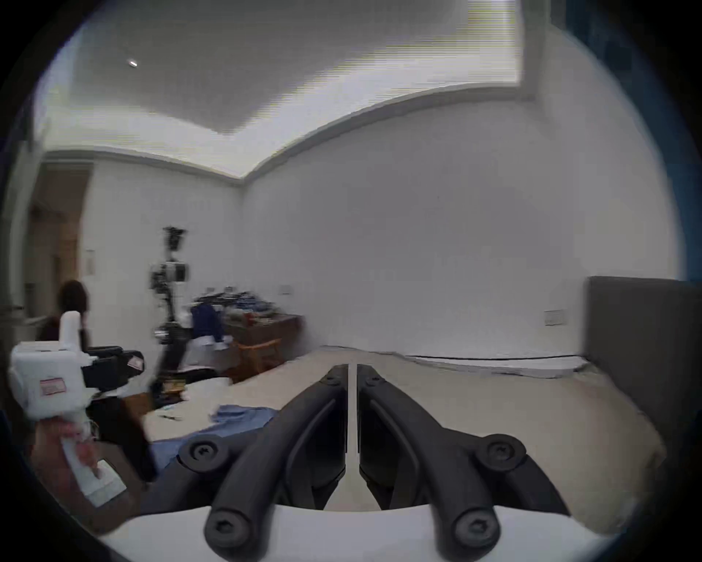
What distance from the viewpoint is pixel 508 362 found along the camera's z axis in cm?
101.0

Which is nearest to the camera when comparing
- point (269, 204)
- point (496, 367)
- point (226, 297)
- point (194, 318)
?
point (496, 367)

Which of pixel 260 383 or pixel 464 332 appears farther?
pixel 464 332

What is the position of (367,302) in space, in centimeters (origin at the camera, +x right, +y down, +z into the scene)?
(12.4, 15.5, 156.9)

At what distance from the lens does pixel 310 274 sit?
1839mm

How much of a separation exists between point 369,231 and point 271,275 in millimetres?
1199

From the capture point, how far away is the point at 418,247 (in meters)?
1.350

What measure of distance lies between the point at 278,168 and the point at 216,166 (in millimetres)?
804

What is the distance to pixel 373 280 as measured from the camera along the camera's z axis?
1.533 meters

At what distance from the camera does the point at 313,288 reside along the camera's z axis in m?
1.828

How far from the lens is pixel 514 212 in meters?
0.999

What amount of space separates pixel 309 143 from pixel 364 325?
5.806 feet

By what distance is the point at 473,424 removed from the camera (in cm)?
57.9

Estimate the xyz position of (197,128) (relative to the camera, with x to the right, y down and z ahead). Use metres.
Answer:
(-1.498, -1.498, 1.287)

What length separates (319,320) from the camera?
5.973 ft

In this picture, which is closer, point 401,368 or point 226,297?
point 401,368

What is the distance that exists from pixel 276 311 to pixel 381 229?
1.332m

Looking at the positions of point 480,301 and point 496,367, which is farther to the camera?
point 480,301

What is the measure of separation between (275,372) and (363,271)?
0.953 meters

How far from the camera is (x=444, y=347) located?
128.4 centimetres

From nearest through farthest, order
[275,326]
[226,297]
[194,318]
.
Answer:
[194,318] < [226,297] < [275,326]

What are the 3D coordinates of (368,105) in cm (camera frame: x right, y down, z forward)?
(14.9, -150.1, 135.7)

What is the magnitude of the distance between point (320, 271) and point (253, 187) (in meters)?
1.521
